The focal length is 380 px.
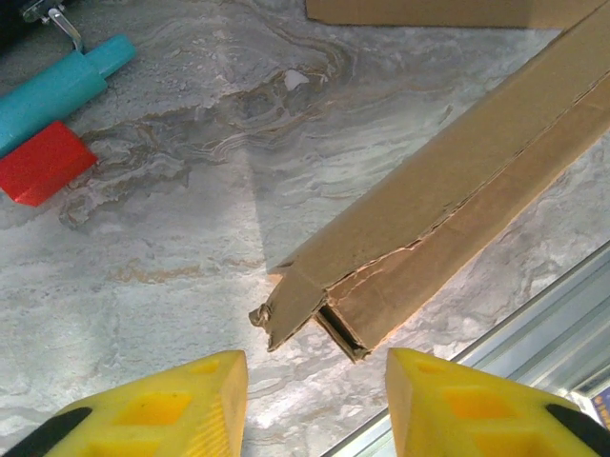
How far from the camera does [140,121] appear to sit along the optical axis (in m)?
0.309

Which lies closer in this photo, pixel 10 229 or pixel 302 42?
pixel 10 229

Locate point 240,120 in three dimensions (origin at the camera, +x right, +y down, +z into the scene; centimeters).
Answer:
(-6.0, -9.4, 32.4)

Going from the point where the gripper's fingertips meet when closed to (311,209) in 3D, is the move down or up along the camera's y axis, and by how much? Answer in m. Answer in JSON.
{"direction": "up", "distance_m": 0.052}

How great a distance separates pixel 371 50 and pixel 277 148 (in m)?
0.132

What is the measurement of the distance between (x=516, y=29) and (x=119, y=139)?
15.74 inches

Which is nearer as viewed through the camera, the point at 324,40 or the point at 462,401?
the point at 462,401

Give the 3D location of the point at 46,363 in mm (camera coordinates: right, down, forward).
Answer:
(-201, 103, 282)

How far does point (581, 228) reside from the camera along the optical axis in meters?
0.378

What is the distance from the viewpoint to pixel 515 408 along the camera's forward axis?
6.2 centimetres

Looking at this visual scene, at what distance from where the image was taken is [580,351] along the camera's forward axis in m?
0.366

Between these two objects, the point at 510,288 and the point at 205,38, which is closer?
the point at 205,38

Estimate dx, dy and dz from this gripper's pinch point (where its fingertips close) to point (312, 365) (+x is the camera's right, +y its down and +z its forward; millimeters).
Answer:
(1, 81, 226)

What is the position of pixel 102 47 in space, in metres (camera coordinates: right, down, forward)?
(-0.159, -0.139, 0.283)

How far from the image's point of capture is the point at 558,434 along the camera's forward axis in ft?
0.179

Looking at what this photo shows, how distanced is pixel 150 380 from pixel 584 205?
44.2 centimetres

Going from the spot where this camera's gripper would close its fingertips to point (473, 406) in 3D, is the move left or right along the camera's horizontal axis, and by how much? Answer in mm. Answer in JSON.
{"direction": "right", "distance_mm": 30}

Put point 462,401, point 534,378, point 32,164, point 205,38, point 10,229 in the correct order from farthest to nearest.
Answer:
1. point 534,378
2. point 205,38
3. point 10,229
4. point 32,164
5. point 462,401

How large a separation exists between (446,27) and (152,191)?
321mm

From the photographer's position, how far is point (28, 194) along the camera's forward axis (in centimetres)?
26.6

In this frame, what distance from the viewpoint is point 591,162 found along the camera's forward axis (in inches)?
15.18

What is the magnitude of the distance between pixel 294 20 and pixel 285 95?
73 millimetres

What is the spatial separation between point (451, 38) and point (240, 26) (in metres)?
0.205

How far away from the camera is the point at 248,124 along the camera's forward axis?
325 millimetres

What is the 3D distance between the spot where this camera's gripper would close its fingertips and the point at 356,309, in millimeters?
72

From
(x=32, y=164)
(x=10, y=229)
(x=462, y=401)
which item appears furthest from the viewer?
(x=10, y=229)

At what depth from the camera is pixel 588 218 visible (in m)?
0.380
